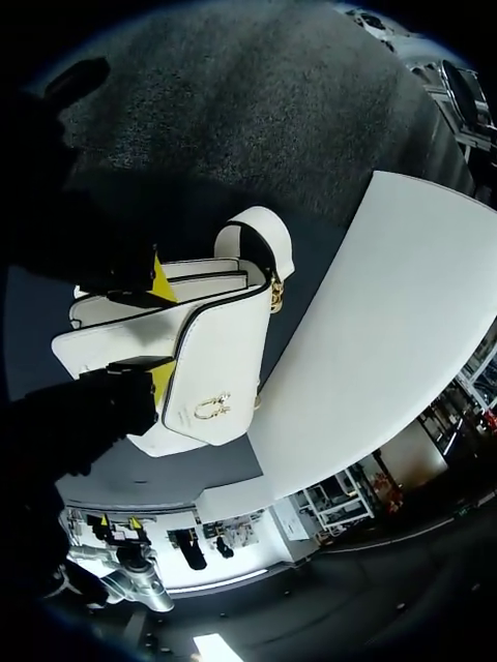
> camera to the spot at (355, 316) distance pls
17.1 centimetres
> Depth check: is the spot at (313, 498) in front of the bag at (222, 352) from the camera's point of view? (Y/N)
N
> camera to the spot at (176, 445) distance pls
19.8 centimetres
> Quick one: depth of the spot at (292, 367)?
23.8 centimetres
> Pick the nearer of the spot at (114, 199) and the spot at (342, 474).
The spot at (114, 199)
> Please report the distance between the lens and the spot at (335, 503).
287.6 centimetres
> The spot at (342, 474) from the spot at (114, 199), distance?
385.1 centimetres
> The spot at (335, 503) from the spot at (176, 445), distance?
439.7 centimetres
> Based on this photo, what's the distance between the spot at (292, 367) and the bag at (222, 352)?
12.7 centimetres
